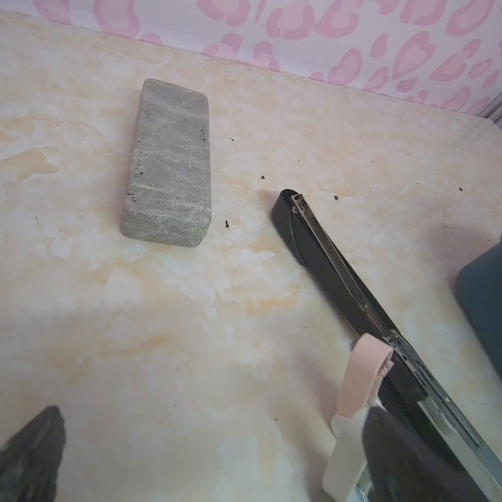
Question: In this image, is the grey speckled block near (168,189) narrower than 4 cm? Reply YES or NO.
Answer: NO

